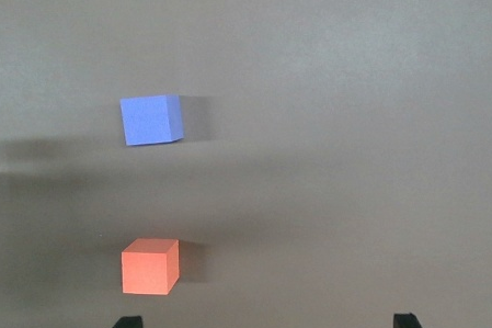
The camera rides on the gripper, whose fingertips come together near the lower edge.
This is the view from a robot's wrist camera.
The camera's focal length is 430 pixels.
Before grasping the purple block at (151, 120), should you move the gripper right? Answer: No.
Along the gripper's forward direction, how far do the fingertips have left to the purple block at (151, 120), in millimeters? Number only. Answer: 385
